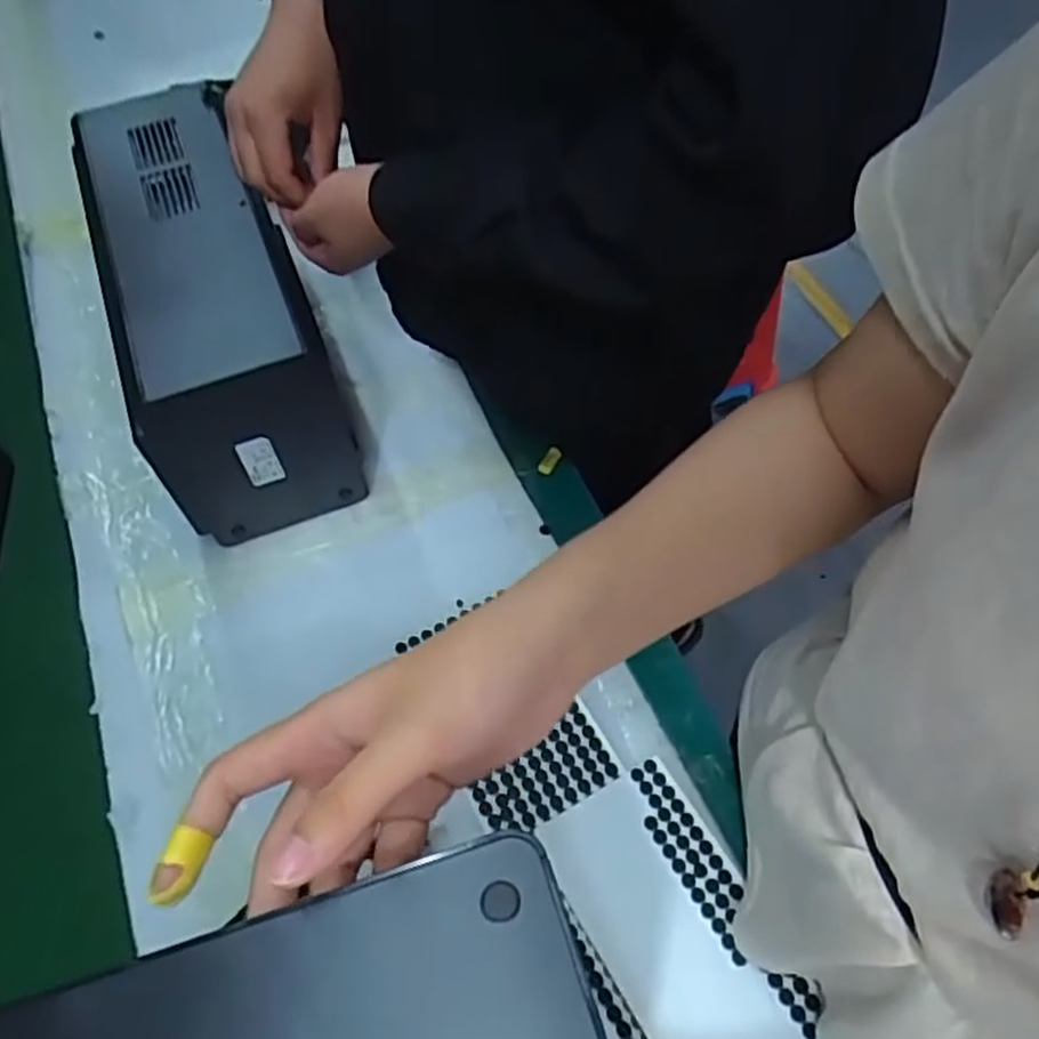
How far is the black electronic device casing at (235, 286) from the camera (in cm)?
75.0
